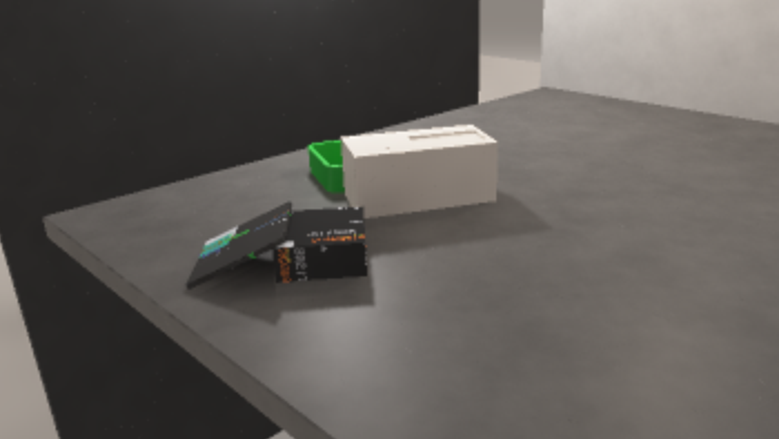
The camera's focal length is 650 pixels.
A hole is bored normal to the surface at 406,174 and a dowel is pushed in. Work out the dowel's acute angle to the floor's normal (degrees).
90
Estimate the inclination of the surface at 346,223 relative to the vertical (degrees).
90
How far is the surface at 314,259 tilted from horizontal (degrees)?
90
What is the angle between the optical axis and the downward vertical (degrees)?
67
